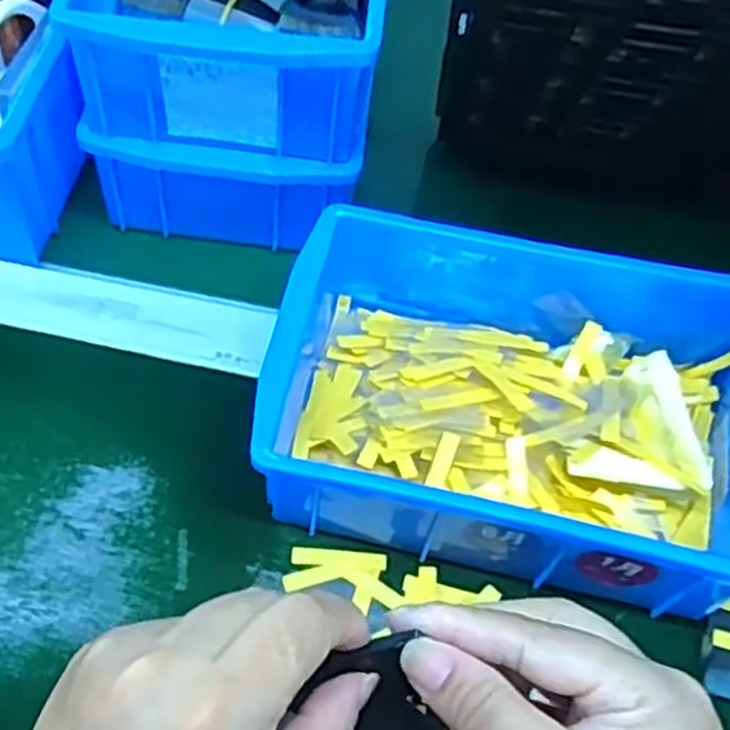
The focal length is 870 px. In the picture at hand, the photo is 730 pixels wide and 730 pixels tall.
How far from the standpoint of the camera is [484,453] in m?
0.373

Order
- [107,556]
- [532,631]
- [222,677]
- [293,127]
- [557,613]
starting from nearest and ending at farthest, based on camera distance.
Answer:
1. [222,677]
2. [532,631]
3. [557,613]
4. [107,556]
5. [293,127]

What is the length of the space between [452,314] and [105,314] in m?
0.170

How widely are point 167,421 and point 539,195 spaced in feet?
0.897

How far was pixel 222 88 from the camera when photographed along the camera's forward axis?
1.271ft

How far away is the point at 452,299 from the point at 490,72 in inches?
4.13

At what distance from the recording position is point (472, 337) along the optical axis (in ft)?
1.361

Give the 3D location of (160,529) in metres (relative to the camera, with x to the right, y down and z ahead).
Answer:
(-0.088, 0.070, 0.363)

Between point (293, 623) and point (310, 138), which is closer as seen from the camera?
point (293, 623)

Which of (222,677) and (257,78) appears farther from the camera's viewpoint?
(257,78)

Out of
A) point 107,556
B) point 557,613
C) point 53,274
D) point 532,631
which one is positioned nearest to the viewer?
point 532,631

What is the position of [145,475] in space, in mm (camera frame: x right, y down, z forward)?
(-98, 49, 379)

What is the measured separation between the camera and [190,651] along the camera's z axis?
8.24 inches

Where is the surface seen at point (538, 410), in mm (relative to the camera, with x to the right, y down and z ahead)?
(74, 21, 391)

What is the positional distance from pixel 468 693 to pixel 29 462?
9.08 inches

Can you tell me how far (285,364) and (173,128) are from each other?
0.134m

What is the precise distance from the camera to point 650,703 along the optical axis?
227 mm

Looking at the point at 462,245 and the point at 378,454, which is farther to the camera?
the point at 462,245

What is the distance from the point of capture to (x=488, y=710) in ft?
0.763

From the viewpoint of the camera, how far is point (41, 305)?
42.6cm

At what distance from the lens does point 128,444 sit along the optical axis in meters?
0.388

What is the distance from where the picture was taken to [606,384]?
407mm

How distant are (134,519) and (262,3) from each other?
8.87 inches
